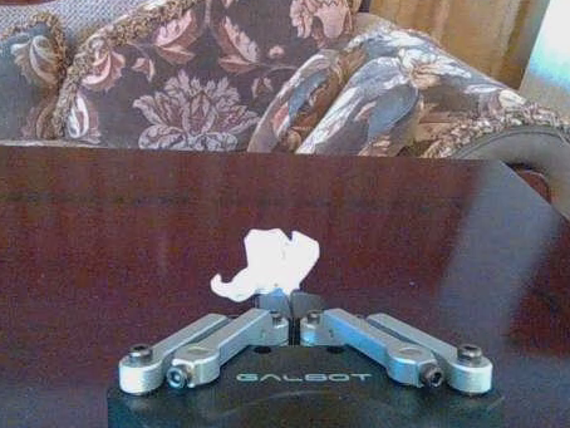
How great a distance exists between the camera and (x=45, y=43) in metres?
1.179

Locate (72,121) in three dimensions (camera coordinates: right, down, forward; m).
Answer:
(-0.531, -0.232, 1.192)

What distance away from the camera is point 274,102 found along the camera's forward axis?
1012mm

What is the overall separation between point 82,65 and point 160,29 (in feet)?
0.692

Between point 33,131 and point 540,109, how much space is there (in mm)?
1126

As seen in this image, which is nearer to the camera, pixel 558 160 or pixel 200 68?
pixel 558 160

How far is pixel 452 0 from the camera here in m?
2.030

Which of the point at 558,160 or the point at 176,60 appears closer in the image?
the point at 558,160

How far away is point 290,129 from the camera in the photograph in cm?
90.9

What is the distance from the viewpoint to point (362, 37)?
123.7 centimetres

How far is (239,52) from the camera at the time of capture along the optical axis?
118.6 centimetres

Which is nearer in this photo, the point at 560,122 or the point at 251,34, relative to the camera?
the point at 560,122

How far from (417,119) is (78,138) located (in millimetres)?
855

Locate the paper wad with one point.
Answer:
(266, 261)

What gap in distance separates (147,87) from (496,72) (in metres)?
1.711

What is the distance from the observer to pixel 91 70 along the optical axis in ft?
3.789

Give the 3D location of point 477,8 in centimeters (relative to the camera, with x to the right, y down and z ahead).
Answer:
(82.9, -88.8, 210.0)

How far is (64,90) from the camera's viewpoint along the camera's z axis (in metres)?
1.192
